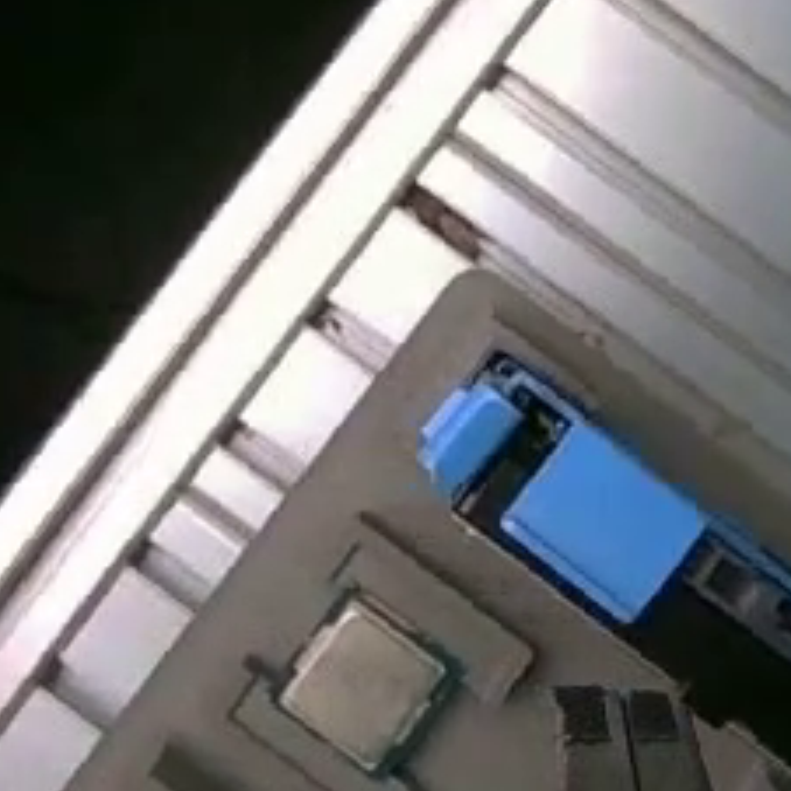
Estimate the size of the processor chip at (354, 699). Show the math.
Actual span ≈ 3.5 cm
Opposite edges: (323, 741), (405, 632)
Apparent span = √((405 − 323)² + (741 − 632)²) = 136 px
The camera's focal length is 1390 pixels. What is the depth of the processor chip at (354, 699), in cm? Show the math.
Distance = focal length × actual span ÷ apparent span = 1390 × 3.5 ÷ 136 = 35.8 cm
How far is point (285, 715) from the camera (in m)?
0.350
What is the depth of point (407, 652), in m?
0.350
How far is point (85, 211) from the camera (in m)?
1.187
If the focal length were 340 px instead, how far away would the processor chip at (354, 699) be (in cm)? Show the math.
Distance = focal length × actual span ÷ apparent span = 340 × 3.5 ÷ 136 = 8.8 cm
